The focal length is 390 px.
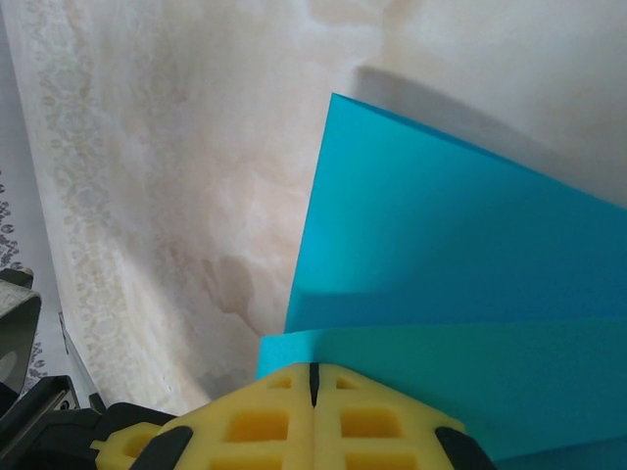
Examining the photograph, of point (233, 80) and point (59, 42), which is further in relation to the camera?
point (59, 42)

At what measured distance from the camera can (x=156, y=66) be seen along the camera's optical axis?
6.44 inches

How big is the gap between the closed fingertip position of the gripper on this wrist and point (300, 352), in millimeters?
9

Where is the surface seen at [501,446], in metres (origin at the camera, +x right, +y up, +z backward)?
(0.031, -0.034, -0.063)

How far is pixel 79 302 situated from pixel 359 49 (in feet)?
1.560

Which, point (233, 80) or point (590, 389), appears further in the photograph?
point (233, 80)

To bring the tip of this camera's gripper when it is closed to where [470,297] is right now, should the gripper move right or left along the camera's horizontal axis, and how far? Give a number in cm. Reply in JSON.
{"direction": "right", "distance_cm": 2.5}

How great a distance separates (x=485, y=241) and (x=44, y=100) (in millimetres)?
443

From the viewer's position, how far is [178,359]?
21.8 centimetres

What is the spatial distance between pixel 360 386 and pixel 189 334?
0.460 ft

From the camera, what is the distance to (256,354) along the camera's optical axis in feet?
0.482

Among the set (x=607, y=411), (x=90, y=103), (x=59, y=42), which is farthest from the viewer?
(x=59, y=42)

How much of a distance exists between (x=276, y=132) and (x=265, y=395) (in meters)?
0.071

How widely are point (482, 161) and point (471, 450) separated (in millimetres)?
44

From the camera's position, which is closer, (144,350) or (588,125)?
(588,125)

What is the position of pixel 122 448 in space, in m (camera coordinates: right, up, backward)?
(-0.065, -0.072, -0.130)

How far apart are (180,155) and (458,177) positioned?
131mm

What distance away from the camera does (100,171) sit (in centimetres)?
26.4

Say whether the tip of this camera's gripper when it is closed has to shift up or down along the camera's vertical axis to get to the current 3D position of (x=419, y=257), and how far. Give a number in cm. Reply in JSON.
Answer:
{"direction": "up", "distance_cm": 3.2}

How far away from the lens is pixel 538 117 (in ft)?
0.199

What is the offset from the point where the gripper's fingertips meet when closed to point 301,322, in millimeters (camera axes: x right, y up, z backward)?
(-4, 14, -5)

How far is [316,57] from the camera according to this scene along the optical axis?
0.094 metres

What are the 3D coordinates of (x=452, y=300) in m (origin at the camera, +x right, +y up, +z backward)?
(0.024, -0.010, -0.066)

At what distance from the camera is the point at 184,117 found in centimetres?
15.3

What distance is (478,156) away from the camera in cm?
5.9

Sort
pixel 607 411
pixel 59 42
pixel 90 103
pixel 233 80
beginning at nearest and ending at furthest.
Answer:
pixel 607 411, pixel 233 80, pixel 90 103, pixel 59 42

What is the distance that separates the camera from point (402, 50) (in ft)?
0.250
